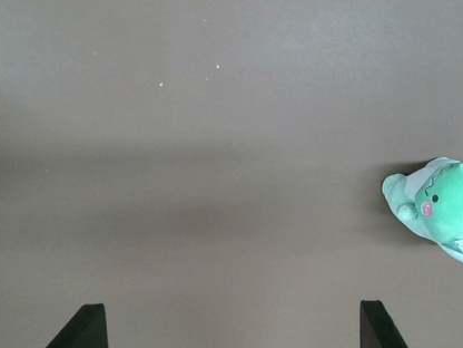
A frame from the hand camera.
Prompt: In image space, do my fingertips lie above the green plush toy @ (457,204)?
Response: no

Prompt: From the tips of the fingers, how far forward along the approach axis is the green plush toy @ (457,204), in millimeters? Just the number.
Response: 272

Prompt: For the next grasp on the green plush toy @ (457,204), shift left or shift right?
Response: right

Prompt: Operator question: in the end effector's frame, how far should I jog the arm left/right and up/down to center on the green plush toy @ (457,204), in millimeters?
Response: right: 214 / down: 24

